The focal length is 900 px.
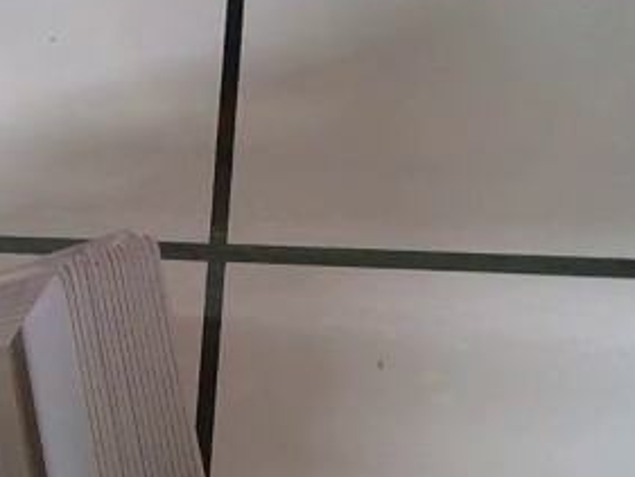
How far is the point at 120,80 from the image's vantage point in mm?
204

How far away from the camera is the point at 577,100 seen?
0.196 metres

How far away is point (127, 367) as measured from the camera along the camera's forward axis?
0.375 feet

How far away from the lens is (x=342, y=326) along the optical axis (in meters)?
0.189

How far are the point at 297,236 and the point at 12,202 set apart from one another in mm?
66

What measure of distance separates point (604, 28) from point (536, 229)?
1.75 inches

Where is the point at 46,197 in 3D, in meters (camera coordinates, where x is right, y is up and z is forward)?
(-0.062, 0.009, 0.199)

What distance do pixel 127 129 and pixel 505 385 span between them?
98 mm

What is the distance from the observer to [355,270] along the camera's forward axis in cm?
19.2

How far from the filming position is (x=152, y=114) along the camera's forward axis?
0.661 ft

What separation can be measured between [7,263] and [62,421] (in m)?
0.091

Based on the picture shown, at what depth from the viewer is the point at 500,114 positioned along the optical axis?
0.644 ft

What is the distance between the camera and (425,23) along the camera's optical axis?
0.661ft

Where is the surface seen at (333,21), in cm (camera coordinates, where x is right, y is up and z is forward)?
(0.3, 4.7, 20.3)

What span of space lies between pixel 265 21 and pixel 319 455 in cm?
9.6

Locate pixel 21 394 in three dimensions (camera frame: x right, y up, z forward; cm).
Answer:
(-4.4, -2.3, 12.7)

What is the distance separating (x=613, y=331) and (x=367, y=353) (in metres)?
0.048

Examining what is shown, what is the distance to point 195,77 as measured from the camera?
0.203 meters
